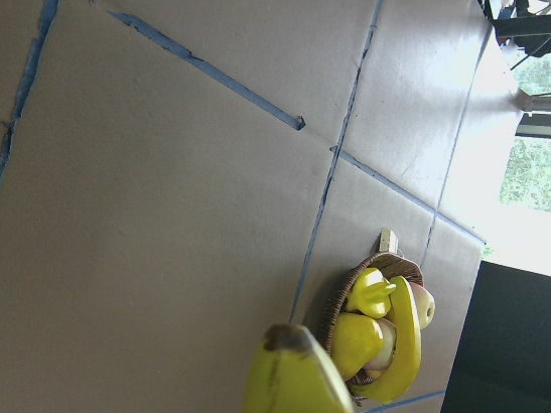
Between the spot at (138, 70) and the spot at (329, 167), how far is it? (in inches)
12.1 inches
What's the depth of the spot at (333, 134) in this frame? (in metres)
0.613 metres
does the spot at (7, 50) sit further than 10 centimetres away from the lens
Yes
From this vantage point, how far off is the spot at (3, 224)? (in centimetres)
31.9 centimetres
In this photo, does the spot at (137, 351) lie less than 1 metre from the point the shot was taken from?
Yes
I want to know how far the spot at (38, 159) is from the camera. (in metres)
0.330 metres
